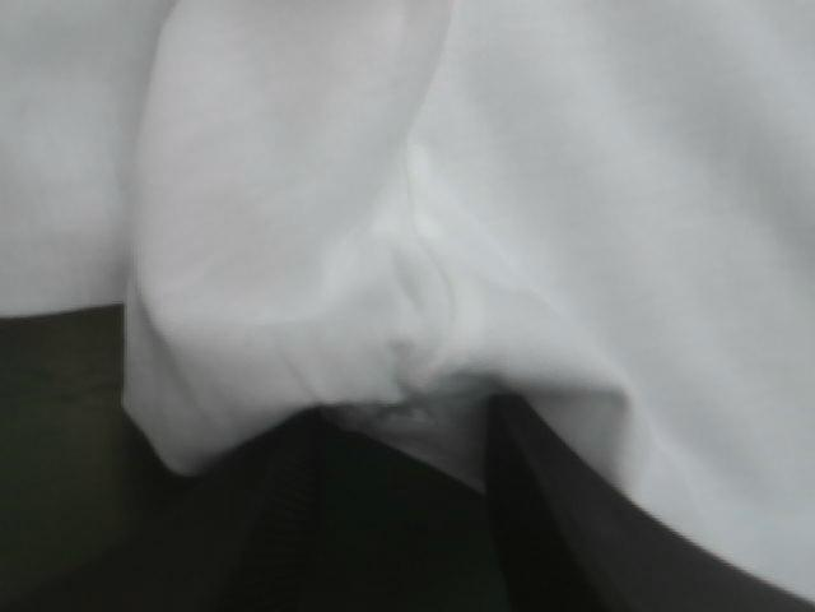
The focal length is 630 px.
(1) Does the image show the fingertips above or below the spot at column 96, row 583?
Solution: above
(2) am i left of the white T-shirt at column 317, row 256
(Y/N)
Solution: N
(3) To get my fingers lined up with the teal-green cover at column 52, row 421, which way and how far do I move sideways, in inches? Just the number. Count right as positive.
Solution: -2.5
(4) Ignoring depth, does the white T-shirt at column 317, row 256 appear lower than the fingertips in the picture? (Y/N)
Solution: N
